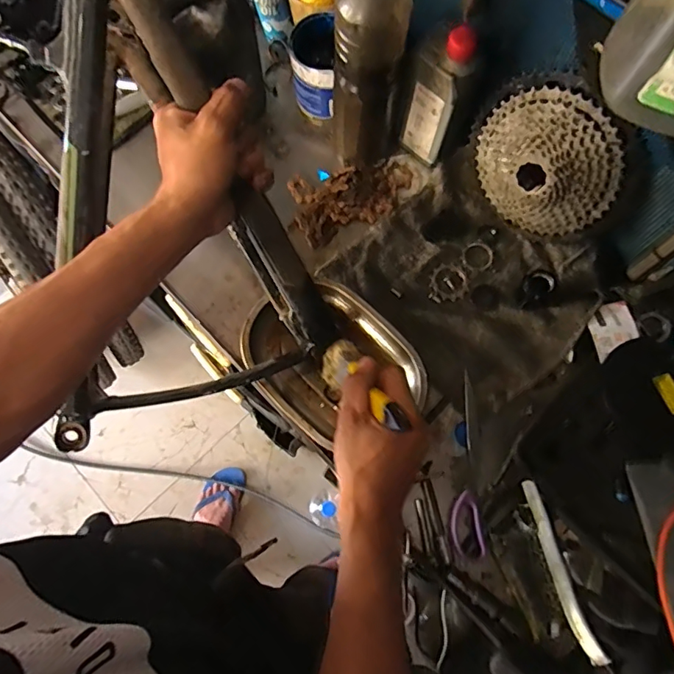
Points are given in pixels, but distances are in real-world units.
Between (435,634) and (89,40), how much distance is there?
1307 mm

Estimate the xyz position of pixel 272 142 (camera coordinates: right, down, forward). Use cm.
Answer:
(-8.8, -26.6, 68.3)

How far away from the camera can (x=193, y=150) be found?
389 mm

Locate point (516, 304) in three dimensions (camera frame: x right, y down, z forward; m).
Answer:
(0.217, -0.039, 0.605)

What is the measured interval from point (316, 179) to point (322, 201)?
0.157 feet

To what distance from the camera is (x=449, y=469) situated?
0.552 meters

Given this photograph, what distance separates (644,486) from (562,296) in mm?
232

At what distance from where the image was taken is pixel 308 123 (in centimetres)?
68.5

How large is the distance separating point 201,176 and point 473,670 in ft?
3.620

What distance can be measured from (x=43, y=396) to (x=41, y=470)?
4.035ft

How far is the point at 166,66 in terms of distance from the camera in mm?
384

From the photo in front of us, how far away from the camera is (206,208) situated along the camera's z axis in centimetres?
40.1

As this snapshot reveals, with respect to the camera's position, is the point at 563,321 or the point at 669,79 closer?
the point at 669,79

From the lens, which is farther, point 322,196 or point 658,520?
point 322,196

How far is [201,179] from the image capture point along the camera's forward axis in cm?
39.0

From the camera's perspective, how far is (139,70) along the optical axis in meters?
0.519

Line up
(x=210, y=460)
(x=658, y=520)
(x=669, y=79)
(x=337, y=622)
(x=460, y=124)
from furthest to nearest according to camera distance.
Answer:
(x=210, y=460), (x=460, y=124), (x=658, y=520), (x=337, y=622), (x=669, y=79)

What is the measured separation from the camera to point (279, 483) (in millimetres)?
1361

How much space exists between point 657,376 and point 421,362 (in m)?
0.245

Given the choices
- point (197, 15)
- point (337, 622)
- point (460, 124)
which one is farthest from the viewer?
point (460, 124)

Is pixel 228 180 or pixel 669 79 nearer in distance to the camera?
pixel 669 79

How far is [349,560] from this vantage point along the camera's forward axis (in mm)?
393

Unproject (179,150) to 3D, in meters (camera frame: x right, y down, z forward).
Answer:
(-0.123, -0.146, 0.392)
